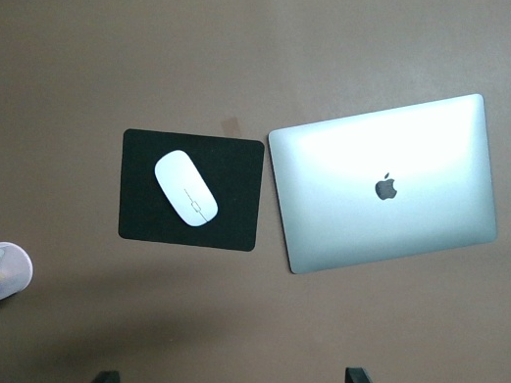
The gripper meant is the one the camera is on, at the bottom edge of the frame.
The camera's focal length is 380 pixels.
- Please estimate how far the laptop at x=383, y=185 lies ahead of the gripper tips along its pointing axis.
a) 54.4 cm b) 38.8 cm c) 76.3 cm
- b) 38.8 cm
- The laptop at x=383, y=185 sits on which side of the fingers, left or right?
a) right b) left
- a) right
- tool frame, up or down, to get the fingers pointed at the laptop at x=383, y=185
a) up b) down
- a) up
